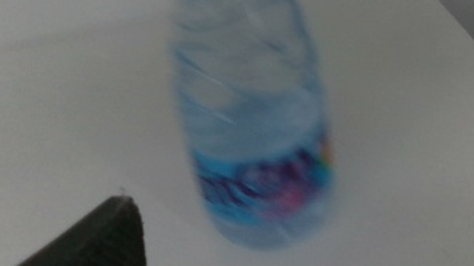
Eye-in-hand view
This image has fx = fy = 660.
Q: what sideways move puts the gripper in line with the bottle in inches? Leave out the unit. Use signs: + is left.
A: 1.2
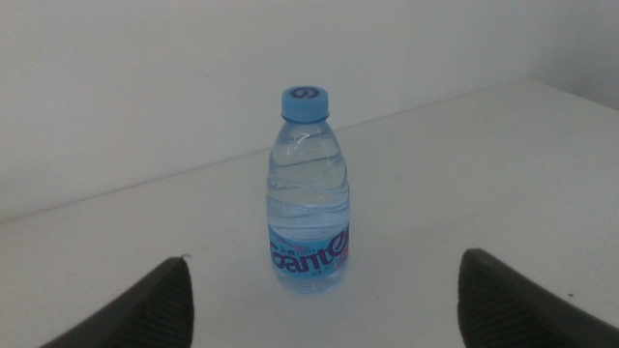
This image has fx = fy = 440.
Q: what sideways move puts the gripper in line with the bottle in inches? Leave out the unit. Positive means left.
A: 0.2
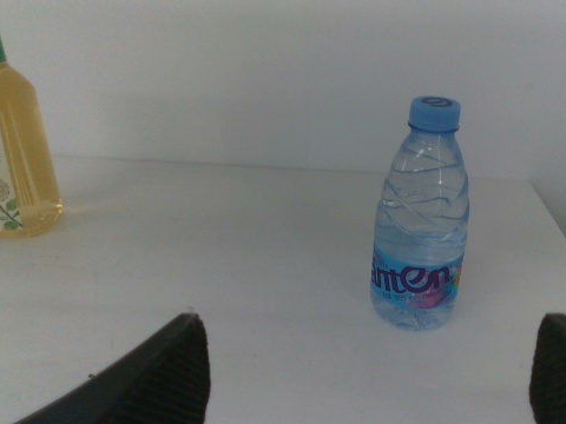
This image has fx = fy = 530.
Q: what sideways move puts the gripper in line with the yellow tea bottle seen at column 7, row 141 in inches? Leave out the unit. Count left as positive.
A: 11.2
